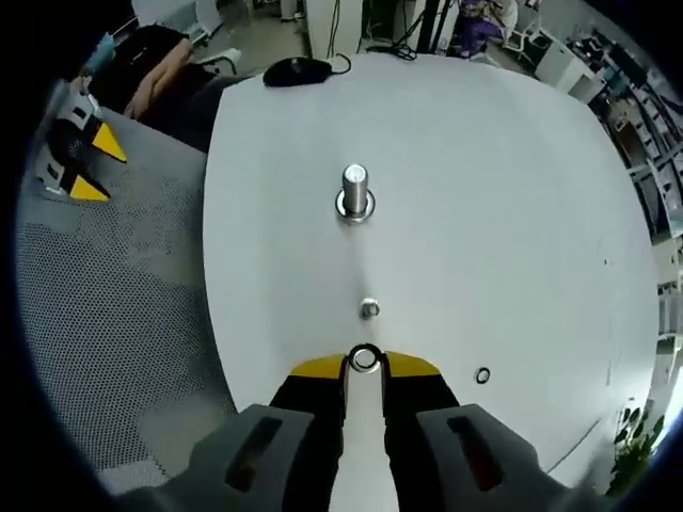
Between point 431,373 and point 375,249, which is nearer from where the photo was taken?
point 431,373

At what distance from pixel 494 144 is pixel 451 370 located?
0.297m

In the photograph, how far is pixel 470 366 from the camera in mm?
188

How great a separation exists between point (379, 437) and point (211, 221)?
11.58 inches

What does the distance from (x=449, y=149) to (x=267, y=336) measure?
0.293 meters

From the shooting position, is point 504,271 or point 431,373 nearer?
point 431,373

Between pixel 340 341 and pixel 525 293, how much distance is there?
0.211 m

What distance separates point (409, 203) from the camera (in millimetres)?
223

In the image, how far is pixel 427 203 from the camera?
0.733 ft

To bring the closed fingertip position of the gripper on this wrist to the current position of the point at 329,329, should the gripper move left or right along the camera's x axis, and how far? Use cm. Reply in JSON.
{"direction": "left", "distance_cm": 3.5}

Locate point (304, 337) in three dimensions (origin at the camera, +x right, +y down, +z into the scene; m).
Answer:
(-0.047, 0.074, 0.193)

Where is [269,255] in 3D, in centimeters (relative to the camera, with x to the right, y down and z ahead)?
(-8.4, -0.1, 20.9)

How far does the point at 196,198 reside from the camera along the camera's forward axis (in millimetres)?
238

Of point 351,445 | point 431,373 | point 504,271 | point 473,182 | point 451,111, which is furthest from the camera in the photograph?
point 451,111

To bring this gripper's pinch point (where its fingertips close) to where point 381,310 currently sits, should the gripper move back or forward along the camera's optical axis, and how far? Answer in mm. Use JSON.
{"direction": "forward", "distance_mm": 72}

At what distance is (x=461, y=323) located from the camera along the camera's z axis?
19.7cm

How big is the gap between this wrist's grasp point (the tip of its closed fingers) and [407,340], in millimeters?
78

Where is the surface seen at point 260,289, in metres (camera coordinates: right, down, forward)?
(-0.091, 0.032, 0.202)

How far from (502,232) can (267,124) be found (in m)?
0.325

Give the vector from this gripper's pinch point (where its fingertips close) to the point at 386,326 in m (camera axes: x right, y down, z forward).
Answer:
(0.017, 0.008, 0.069)

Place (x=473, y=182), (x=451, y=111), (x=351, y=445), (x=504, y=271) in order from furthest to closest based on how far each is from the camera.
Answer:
(x=451, y=111) > (x=473, y=182) > (x=504, y=271) > (x=351, y=445)

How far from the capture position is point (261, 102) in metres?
0.262

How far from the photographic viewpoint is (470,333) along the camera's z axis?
19.5 cm

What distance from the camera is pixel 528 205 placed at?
228 millimetres

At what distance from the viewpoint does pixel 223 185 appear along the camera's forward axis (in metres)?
0.228

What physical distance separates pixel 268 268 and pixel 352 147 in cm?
16.1
